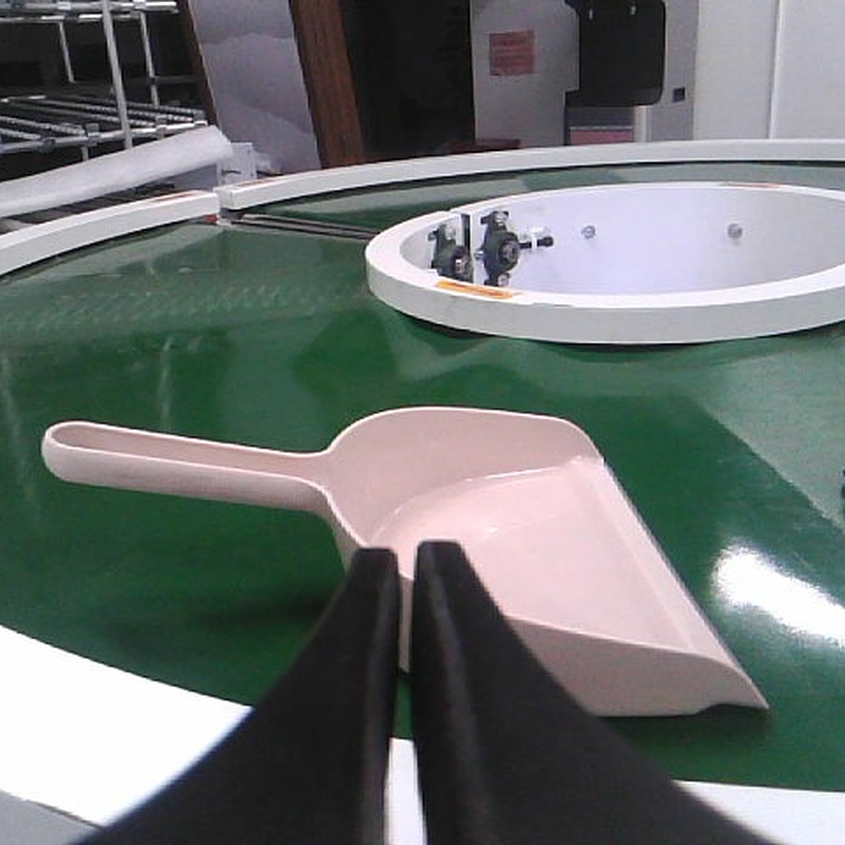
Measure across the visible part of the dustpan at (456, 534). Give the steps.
Real size ≈ 29.2 cm
Endpoints: (54, 427), (688, 596)
Apparent size = √((688 - 54)² + (596 - 427)²) = 656 px
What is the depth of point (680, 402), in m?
0.609
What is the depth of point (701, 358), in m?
0.682
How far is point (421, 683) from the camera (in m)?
0.102
